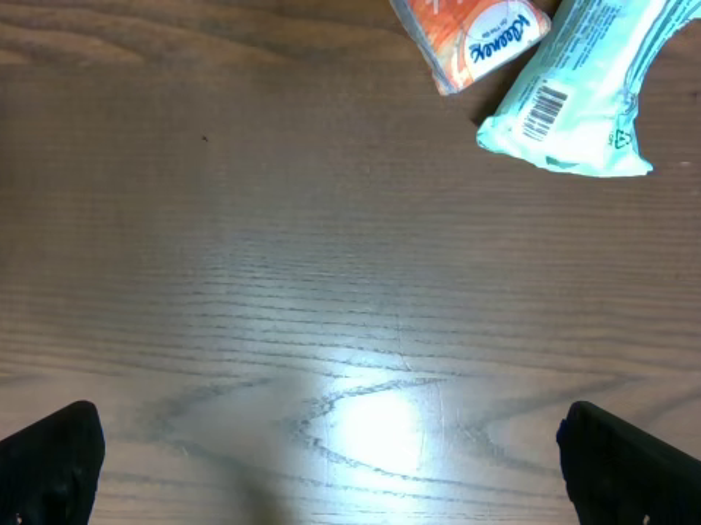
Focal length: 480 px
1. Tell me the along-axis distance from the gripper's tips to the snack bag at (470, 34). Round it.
16 centimetres
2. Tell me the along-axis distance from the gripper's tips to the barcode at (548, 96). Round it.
16 centimetres
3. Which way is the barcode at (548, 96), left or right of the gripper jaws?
right
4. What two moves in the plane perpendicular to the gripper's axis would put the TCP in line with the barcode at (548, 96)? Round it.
right by 10 centimetres, up by 5 centimetres
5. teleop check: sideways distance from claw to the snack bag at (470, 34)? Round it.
right by 6 centimetres
